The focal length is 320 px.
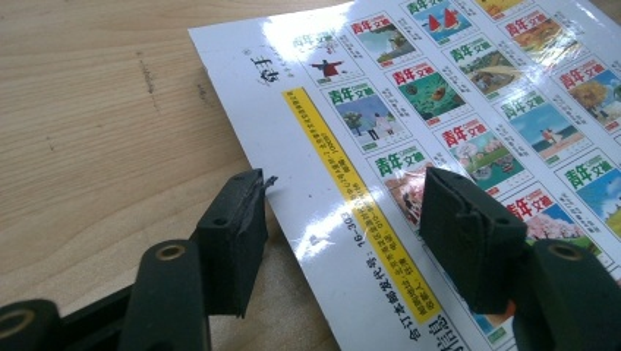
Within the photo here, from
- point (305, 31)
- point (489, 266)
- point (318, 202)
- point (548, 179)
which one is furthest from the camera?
point (305, 31)

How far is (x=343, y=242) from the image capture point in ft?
0.31

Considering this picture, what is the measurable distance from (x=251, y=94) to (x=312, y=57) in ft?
0.12

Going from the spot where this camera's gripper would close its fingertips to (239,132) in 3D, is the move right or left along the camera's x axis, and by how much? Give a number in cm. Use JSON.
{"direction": "left", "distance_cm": 3.4}

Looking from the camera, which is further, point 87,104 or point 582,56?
point 582,56

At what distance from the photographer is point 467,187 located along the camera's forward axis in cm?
8.2

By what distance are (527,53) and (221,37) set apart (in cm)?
15.6

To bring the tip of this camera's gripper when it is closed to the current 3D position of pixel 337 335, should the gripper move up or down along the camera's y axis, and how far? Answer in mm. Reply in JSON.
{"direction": "down", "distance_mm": 34}

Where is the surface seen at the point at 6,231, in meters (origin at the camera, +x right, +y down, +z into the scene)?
(-0.104, 0.019, 0.108)

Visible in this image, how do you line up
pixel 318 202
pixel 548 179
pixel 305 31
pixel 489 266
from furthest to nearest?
pixel 305 31 → pixel 548 179 → pixel 318 202 → pixel 489 266

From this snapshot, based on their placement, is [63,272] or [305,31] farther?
[305,31]

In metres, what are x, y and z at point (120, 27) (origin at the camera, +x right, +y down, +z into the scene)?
(-0.100, -0.078, 0.165)

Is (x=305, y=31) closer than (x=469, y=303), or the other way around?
(x=469, y=303)

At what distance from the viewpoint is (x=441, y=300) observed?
8.9cm

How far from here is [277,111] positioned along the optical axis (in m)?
0.12

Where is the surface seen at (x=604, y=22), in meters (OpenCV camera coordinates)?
(0.168, -0.088, 0.182)

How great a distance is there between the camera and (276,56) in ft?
0.45

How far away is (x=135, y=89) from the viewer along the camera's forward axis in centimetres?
14.5

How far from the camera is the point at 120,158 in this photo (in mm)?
127

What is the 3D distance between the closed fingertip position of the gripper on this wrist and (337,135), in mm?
23

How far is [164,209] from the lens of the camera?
119 mm

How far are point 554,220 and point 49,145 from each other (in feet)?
0.63

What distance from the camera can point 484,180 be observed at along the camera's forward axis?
0.375ft

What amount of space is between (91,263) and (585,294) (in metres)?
0.13

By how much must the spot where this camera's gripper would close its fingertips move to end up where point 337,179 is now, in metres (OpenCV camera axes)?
(-0.001, -0.006, -0.009)

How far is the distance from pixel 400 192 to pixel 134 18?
0.17 m

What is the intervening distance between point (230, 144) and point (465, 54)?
0.12 metres
